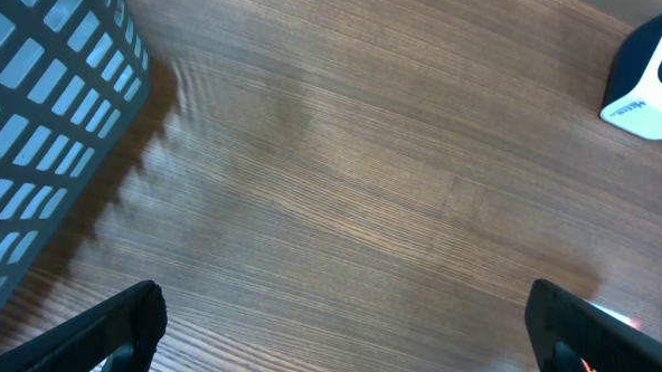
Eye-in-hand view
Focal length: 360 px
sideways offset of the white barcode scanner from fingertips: 31.9 cm to the right.
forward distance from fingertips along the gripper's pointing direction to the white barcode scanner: 30.1 cm.
